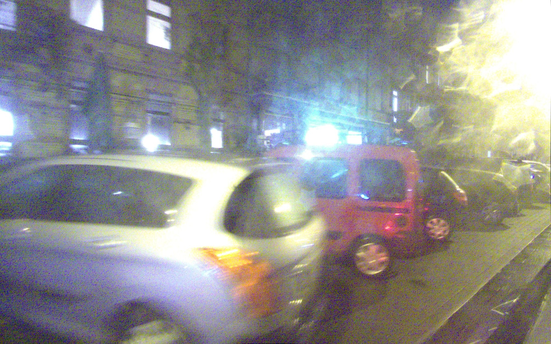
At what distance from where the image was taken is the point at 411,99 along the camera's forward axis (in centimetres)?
2507

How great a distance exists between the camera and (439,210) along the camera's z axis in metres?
5.73

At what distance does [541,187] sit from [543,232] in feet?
19.8

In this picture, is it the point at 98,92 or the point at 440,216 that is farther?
the point at 98,92

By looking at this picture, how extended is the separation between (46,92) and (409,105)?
25414 mm

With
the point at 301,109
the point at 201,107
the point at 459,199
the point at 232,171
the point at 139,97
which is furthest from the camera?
the point at 301,109

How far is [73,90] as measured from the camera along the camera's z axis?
30.4 ft

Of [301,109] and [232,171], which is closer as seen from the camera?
[232,171]

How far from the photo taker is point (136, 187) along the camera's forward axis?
6.44 ft

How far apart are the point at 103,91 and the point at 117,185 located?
728cm

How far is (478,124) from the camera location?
3675cm

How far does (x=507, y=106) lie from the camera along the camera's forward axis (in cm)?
4639

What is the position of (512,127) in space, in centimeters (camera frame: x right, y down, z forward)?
(4042, -675, 4785)

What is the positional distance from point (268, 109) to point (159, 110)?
205 inches

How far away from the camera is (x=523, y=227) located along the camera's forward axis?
278 inches

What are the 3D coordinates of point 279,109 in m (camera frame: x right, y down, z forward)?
(0.42, -2.91, 14.65)

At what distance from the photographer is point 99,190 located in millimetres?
2113

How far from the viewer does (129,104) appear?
34.2 ft

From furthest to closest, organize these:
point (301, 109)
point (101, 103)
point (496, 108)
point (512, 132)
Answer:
point (512, 132) > point (496, 108) > point (301, 109) > point (101, 103)

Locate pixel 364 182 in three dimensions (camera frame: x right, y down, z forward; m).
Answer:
(1.25, 0.18, 3.85)

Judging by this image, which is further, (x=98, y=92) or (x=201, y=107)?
(x=201, y=107)

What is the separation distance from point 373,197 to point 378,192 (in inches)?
3.7

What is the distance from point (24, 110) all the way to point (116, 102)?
2.56 meters
